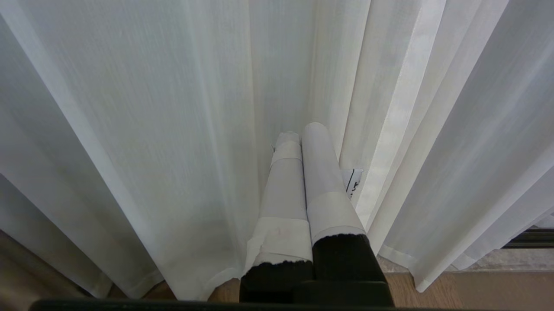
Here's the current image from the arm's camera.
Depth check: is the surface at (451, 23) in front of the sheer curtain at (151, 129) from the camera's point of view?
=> yes
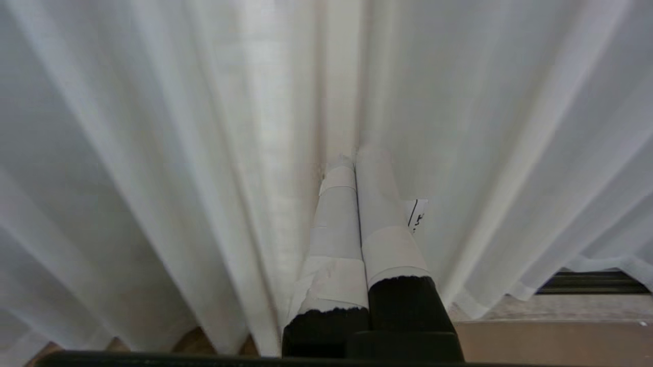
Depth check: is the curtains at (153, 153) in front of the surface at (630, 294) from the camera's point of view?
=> yes
